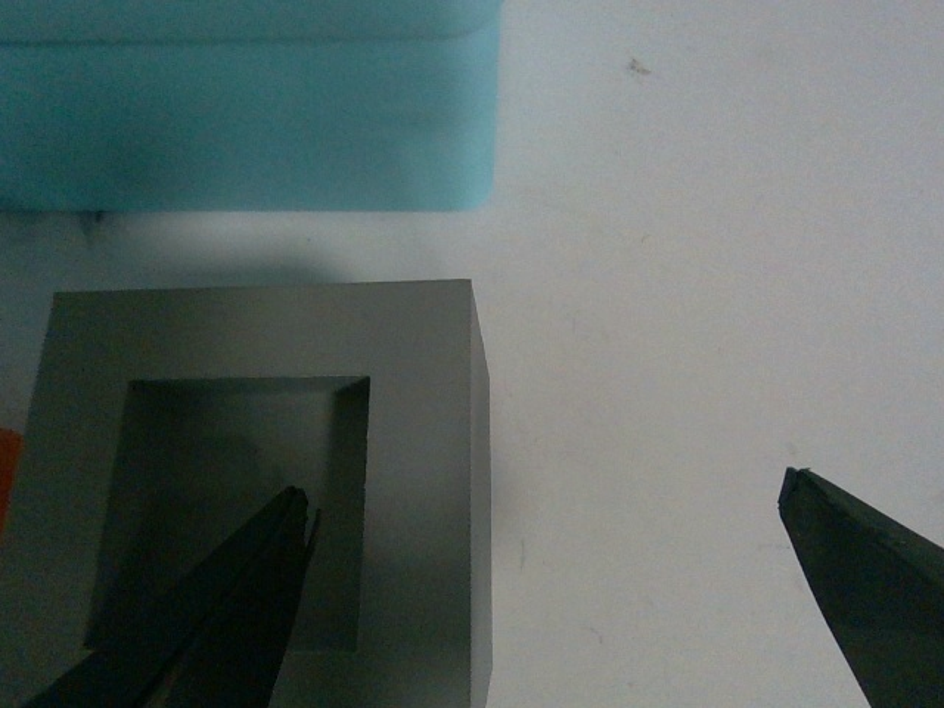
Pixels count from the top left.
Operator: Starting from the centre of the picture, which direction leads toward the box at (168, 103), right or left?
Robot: left
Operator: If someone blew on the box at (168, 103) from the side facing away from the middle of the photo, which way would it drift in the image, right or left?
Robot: right
